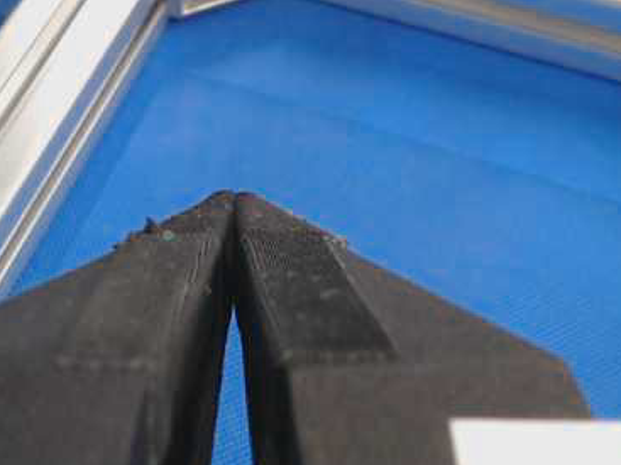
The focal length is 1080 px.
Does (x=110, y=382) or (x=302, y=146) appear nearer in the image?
(x=110, y=382)

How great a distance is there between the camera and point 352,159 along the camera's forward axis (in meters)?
0.290

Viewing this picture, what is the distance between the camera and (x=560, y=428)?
7.1 cm

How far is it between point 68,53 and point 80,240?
0.049 metres

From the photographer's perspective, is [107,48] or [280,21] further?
[280,21]

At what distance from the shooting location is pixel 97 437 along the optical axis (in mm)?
68

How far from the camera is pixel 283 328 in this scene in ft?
0.289

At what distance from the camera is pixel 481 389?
74mm

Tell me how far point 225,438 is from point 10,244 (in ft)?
0.227

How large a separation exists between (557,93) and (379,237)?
0.260 ft

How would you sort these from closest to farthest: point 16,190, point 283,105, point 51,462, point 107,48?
point 51,462
point 16,190
point 107,48
point 283,105

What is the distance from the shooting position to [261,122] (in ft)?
0.961

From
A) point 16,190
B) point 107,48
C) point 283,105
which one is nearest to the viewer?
point 16,190

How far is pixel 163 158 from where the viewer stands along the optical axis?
0.282m

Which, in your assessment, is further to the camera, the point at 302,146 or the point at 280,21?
the point at 280,21

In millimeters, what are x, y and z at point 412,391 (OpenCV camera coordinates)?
(7, 11, 74)

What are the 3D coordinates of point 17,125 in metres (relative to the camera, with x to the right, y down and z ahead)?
(-0.070, -0.026, 0.254)

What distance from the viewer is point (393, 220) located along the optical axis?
0.279 metres

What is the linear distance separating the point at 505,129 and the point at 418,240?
50 mm

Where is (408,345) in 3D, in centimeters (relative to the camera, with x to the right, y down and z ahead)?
(0.7, 0.8, 8.2)

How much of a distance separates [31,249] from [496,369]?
19.8 cm

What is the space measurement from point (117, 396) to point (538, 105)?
25.7 centimetres

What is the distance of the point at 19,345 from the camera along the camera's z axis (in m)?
0.081
